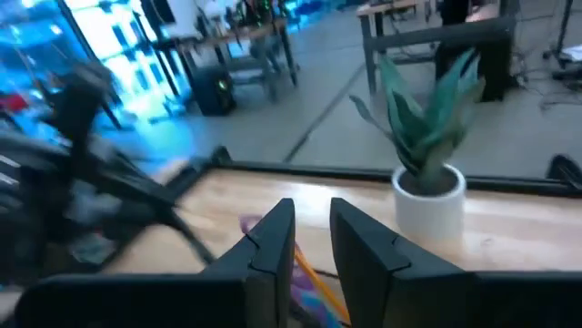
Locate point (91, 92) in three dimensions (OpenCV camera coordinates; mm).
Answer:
(-131, -47, 193)

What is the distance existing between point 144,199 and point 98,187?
0.113 feet

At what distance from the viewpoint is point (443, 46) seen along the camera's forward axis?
7.876 ft

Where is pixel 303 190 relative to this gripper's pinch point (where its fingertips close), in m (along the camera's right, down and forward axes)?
(0.017, 0.038, 0.492)

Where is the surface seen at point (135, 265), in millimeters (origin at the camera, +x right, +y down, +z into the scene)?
(-281, 186, 533)

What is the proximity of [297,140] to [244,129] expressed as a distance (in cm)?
77.7

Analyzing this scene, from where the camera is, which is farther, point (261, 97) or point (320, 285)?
point (261, 97)

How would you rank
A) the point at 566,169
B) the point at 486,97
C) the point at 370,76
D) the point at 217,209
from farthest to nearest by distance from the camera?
1. the point at 370,76
2. the point at 486,97
3. the point at 217,209
4. the point at 566,169

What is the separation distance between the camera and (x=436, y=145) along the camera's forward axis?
354 millimetres

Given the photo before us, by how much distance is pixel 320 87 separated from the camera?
3.70 metres

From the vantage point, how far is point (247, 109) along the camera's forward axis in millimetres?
3697

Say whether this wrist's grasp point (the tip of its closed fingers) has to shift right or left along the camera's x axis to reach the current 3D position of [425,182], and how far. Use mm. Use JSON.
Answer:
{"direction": "right", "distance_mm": 179}

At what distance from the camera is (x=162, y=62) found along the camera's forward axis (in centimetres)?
423.3

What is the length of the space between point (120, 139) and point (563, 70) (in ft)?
15.73

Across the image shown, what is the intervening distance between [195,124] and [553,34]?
404.8 centimetres

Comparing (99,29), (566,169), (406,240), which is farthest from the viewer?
(99,29)

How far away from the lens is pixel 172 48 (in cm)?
384.6

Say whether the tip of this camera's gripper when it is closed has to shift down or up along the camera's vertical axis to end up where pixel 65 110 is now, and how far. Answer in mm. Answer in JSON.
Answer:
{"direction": "up", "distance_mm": 53}

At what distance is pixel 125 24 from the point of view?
13.738ft

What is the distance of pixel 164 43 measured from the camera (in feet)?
12.76

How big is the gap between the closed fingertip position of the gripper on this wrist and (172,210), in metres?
0.20

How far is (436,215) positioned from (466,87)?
17.0cm

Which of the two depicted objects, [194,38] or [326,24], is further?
[326,24]

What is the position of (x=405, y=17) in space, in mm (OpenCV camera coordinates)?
(1167, -1463, 2957)

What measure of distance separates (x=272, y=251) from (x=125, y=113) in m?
5.32

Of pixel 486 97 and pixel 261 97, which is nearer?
pixel 486 97

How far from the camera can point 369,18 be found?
2871 millimetres
